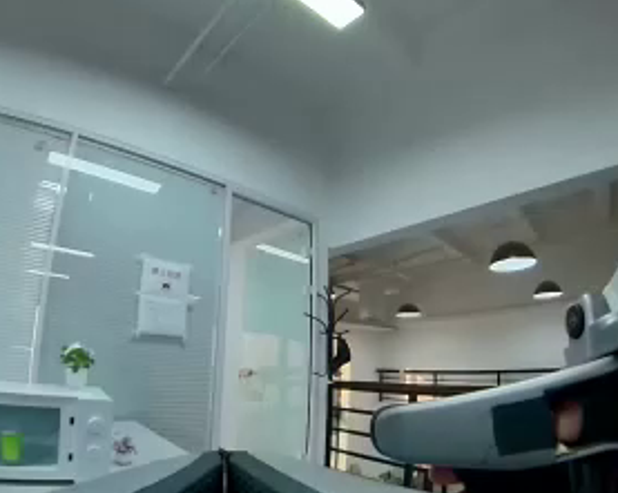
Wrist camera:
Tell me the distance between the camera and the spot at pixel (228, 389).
2.17m
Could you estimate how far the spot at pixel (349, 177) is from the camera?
3.36m
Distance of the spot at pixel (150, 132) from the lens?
2.15m
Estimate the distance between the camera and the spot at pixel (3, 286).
1.25m
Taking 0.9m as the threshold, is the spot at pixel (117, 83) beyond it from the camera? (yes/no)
yes
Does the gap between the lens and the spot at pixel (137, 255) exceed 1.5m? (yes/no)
yes
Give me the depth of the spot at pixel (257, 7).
2.40m
